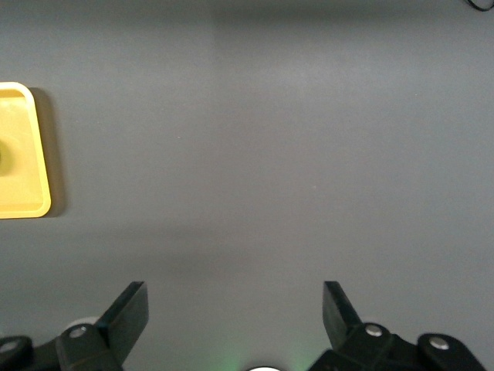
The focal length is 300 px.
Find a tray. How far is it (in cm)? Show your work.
Location: (22, 202)
Endpoints: (25, 86), (25, 218)
Apparent size = 218 - 86 = 132 px
Real size ≈ 26.3 cm
Depth = focal length × real size / apparent size = 300 × 26.3 / 132 = 59.8 cm
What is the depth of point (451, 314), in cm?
66.1
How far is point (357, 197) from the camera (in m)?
0.62
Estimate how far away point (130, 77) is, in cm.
58.3
